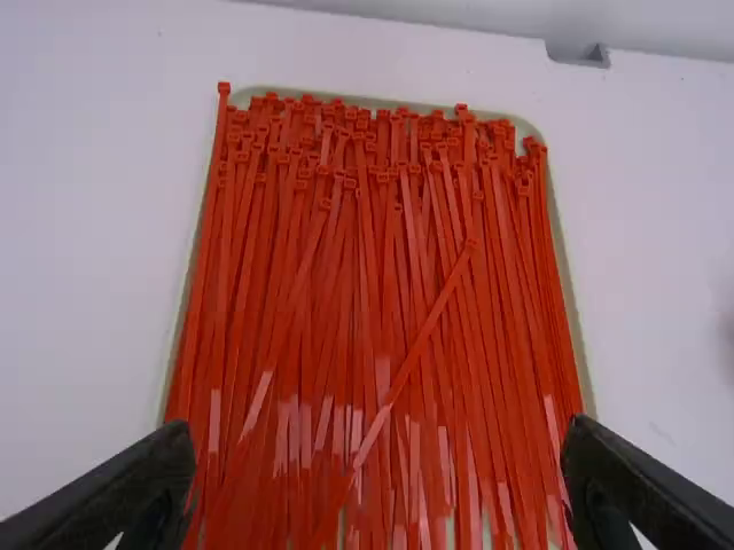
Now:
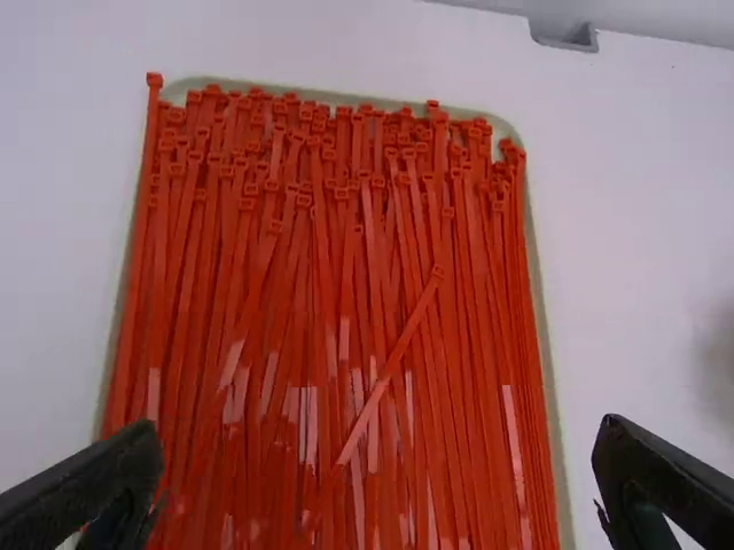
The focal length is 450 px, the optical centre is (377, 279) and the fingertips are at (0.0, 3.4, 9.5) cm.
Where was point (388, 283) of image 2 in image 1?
[425, 255]
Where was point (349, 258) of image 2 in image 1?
[390, 232]
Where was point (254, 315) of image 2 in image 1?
[305, 282]
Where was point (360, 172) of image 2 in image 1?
[399, 161]
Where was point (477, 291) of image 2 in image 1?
[508, 267]
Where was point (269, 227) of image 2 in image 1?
[320, 204]
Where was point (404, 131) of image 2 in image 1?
[436, 129]
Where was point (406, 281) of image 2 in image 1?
[442, 253]
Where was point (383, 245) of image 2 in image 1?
[420, 223]
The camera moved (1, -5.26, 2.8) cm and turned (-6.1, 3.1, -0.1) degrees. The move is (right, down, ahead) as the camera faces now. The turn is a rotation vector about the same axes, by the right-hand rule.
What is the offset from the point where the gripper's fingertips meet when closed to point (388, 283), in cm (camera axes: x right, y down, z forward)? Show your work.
In image 1: (425, 255)
Lens distortion: small
With the camera's turn undone = (425, 255) rotated by (6.1, -3.1, 0.1) degrees = (401, 207)
Disparity in y = 207 - 283 = -76 px
Pixels from centre = 207 - 279 = -72 px
Depth = (focal length * move down - pixels from centre * move ahead) / disparity = (450 * (-5.26) - (-72) * 2.8) / (-76) = (-2367 - (-201.6)) / (-76) = -2165.4 / (-76) = 28.5 cm
Right of the camera = (x - centre x) * depth / focal length = (388 - 377) * 28.5 / 450 = 0.7 cm
Down from the camera = (y - centre y) * depth / focal length = (283 - 279) * 28.5 / 450 = 0.3 cm
From the fingertips = (right, down, depth) - fingertips = (0.7, 0.3, 28.5) - (0.0, 3.4, 9.5) = (0.7, -3.1, 19.0) cm
Would the fingertips close on that exact spot? no
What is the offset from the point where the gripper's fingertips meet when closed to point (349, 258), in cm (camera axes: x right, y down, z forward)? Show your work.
In image 1: (390, 232)
Lens distortion: small
With the camera's turn undone = (390, 232) rotated by (6.1, -3.1, 0.1) degrees = (366, 183)
Disparity in y = 183 - 258 = -75 px
Pixels from centre = 183 - 279 = -96 px
Depth = (focal length * move down - pixels from centre * move ahead) / disparity = (450 * (-5.26) - (-96) * 2.8) / (-75) = (-2367 - (-268.8)) / (-75) = -2098.2 / (-75) = 28.0 cm
Right of the camera = (x - centre x) * depth / focal length = (349 - 377) * 28.0 / 450 = -1.7 cm
Down from the camera = (y - centre y) * depth / focal length = (258 - 279) * 28.0 / 450 = -1.3 cm
From the fingertips = (right, down, depth) - fingertips = (-1.7, -1.3, 28.0) - (0.0, 3.4, 9.5) = (-1.7, -4.7, 18.5) cm
Would the fingertips close on that exact spot? no
